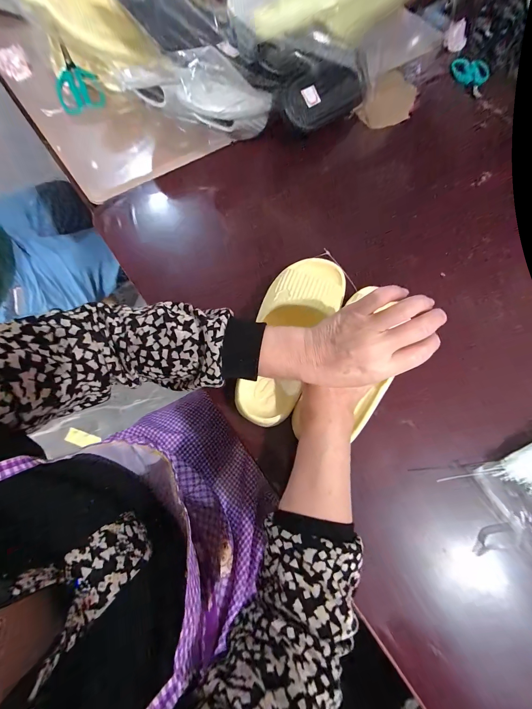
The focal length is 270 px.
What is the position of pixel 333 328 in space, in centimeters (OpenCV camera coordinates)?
(6.5, -2.5, 26.3)

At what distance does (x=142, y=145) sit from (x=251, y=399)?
1.886ft

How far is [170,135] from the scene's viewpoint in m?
0.55

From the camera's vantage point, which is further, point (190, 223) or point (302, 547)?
point (190, 223)

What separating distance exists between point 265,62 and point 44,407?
616 mm

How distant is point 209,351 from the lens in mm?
267

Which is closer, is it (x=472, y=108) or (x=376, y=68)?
(x=472, y=108)

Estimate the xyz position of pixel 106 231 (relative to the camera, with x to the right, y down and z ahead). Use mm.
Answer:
(-294, -227, 504)

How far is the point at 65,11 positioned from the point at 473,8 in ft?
2.93

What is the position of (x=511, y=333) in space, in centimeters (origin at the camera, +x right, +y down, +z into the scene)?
(45.8, -3.9, 51.2)

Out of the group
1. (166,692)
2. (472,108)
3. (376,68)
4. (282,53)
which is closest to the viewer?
(166,692)

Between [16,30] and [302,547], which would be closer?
[302,547]

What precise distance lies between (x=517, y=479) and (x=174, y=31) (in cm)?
84.1

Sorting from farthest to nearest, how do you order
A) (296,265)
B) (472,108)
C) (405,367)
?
(472,108)
(296,265)
(405,367)

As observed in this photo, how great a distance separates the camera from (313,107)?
1.679 feet

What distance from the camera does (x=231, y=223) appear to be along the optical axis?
615 mm

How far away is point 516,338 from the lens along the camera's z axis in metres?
0.50

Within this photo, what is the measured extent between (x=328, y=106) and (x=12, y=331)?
2.129 feet

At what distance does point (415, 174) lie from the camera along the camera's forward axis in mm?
640

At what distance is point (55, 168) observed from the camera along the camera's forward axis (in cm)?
162.9

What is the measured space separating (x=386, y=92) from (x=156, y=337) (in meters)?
0.78

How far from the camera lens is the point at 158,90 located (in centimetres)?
44.7

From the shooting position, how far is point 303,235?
2.232 ft
